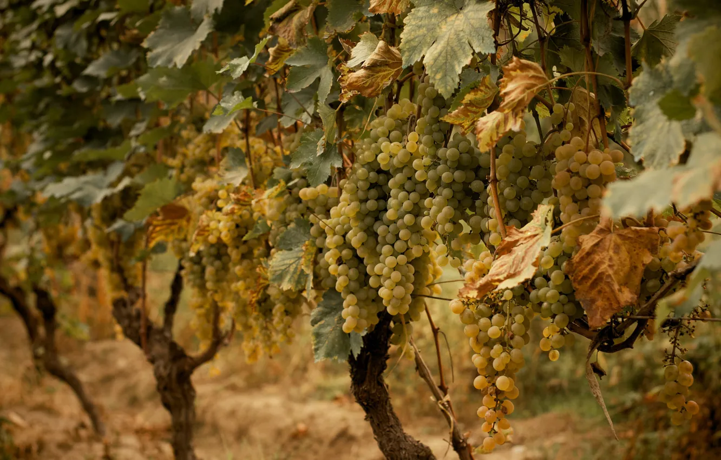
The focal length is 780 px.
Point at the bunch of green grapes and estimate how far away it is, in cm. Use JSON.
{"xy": [379, 225], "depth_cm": 89.7}
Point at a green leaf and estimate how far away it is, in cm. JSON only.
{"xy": [654, 121], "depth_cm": 65.8}
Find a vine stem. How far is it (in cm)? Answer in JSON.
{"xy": [496, 193], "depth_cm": 76.4}
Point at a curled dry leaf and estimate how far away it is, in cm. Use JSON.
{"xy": [610, 269], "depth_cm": 69.5}
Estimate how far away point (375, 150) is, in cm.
89.7
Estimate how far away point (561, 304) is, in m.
0.729
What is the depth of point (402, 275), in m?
0.869
